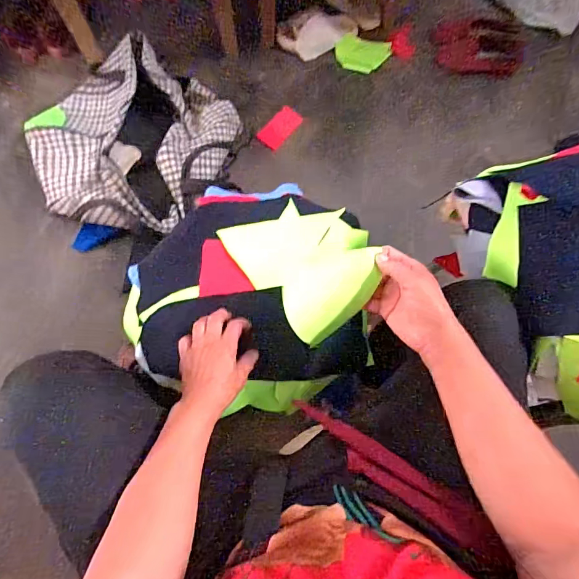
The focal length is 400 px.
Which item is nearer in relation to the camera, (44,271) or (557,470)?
(557,470)

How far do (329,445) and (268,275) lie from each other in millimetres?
256

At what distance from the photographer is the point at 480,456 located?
376mm

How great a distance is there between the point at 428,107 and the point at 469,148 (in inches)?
6.50

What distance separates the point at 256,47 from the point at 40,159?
63.3cm

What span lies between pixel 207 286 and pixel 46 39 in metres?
0.97

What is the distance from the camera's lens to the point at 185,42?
1.04m

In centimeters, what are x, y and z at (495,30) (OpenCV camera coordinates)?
(59.3, -74.5, 115.2)

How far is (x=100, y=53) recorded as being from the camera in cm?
98.1

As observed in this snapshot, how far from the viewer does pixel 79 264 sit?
3.241 ft

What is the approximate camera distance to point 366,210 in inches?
40.01

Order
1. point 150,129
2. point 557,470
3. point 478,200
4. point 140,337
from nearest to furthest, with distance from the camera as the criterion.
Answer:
point 557,470
point 478,200
point 140,337
point 150,129

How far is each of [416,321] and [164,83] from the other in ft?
2.90

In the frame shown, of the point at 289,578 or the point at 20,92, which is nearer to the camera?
the point at 289,578

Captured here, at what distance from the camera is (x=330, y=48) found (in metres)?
1.13

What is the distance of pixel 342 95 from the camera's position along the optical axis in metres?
1.17

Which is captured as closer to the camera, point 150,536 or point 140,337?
point 150,536

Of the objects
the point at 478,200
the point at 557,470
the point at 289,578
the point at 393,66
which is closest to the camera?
the point at 289,578

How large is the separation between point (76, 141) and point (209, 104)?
1.092ft

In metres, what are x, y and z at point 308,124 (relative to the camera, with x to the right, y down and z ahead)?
(0.051, -0.450, 1.089)

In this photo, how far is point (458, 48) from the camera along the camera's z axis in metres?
1.18

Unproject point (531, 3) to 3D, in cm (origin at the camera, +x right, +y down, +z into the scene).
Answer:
(73.8, -87.3, 122.2)

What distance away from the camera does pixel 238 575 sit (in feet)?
1.02
